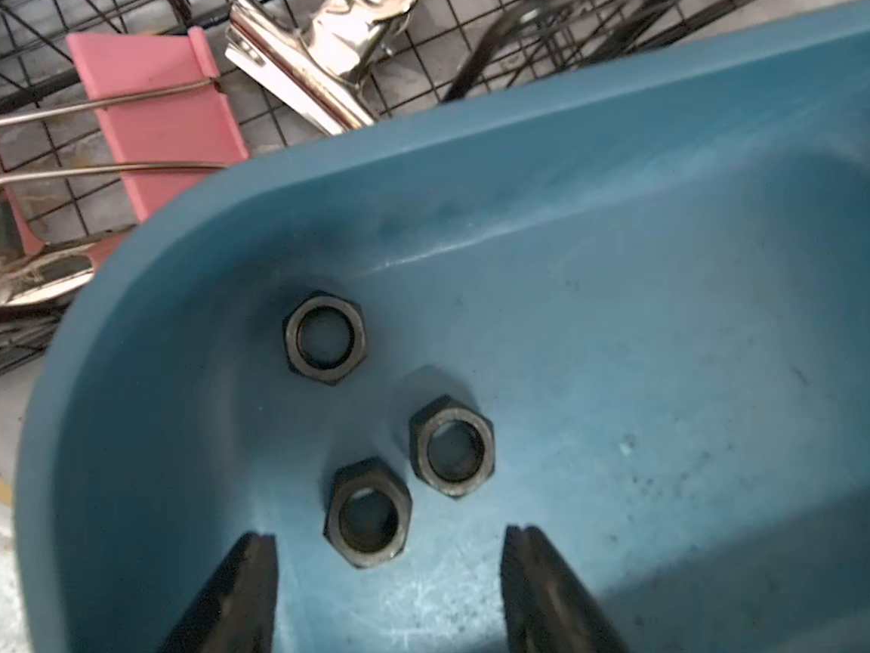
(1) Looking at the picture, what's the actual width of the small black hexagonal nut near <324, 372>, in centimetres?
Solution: 2.2 cm
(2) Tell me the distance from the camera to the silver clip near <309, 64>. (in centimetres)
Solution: 13.0 cm
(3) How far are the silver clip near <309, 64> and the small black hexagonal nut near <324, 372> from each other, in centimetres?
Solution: 7.3 cm
